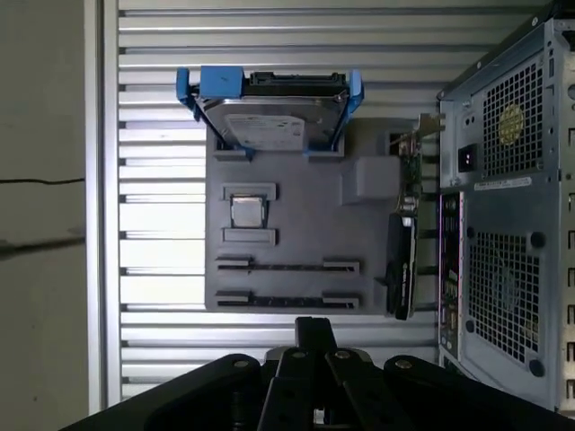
What distance separates the drive near (270, 121) from the camera? Tell me briefly. Answer: Somewhere near 264 mm.
how far away is the chip near (249, 213) from the camera in this shot
Tell me briefly. Answer: 364 mm.
Tell me the distance between the card near (402, 270) and the chip near (249, 213). Tell me briefly. Answer: roughly 158 mm
For this image, determine the depth of the spot at pixel (39, 100). Answer in a sentence. Answer: The camera is 1179 mm from the spot at pixel (39, 100).
Find the distance between the tray near (296, 225) and the camera. Answer in a sentence. Answer: It's about 371 mm away.
Give the range difference of the spot at pixel (101, 397) relative to the spot at pixel (217, 135). Tell me briefly. Answer: 72 mm, approximately.
Depth ordering question: the card near (402, 270) in front of the spot at pixel (184, 34) relative to the camera? Answer: Yes
